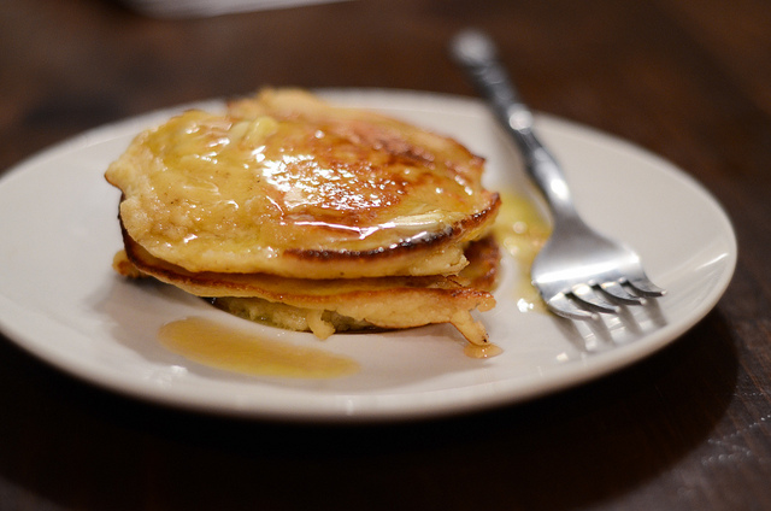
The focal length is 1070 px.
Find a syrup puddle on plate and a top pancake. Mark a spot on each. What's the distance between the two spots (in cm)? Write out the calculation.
Syrup puddle on plate: at (249, 351), depth ≈ 21.9 cm
Top pancake: at (301, 192), depth ≈ 23.0 cm
Gap in the image plane ≈ 3.4 cm
Depth gap = 23.0 − 21.9 = 1.1 cm
Distance = √(gap in the image plane² + depth gap²) = √(3.4² + 1.1²) = 3.6 cm
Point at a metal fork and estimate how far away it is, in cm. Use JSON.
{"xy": [571, 242], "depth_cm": 25.6}
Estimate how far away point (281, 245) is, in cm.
22.0
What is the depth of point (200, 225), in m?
0.224
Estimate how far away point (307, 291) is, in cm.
22.4
